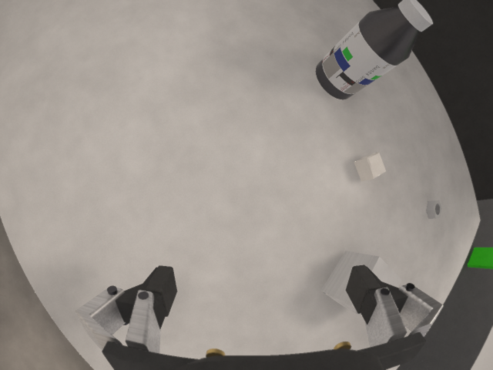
Query: How far to the side of the end effector does the block at [370, 166] lie?
a. right 114 mm b. left 114 mm
Result: a
Query: What distance along the pointing axis separates the jaws from the nut at [431, 210]?
a. 141 mm b. 254 mm
Result: a
Query: fingertips to the block at [343, 274] under 50 mm?
a. Yes b. No
Result: b
Query: Is the nut at [431, 210] left or right of the robot hand?
a. right b. left
Result: a
Query: Distance, please: fingertips to point [122, 173].
a. 62 mm b. 297 mm c. 136 mm d. 650 mm
Result: c
Query: Estimate the gripper-frame move that brings the fingertips to the bottle at [372, 48].
a. left 98 mm, up 144 mm, forward 89 mm b. left 98 mm, down 144 mm, forward 89 mm c. right 98 mm, up 144 mm, forward 89 mm d. right 98 mm, down 144 mm, forward 89 mm
Result: c
